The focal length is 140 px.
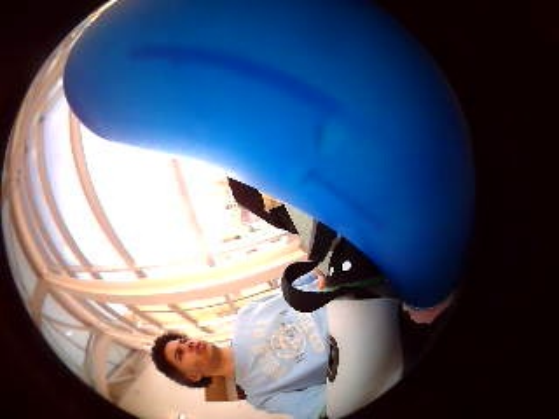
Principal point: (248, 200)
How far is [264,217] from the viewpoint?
0.751m

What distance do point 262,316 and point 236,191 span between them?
0.649 metres

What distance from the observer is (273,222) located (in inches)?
29.11

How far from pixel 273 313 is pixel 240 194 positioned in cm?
62.1

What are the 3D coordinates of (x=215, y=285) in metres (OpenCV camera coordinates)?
(-0.331, 0.879, 1.229)

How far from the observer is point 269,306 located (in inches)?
16.82

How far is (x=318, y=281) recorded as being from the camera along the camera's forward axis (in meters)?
0.362

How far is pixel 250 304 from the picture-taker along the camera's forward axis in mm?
499

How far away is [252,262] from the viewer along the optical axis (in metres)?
1.432

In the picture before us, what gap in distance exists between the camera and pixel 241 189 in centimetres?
80.1

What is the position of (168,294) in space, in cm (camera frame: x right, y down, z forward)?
(-89.7, 106.5, 118.7)

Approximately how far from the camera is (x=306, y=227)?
13.04 inches

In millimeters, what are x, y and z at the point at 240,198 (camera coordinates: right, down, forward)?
(-45, -14, 802)

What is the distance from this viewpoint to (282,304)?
403 millimetres
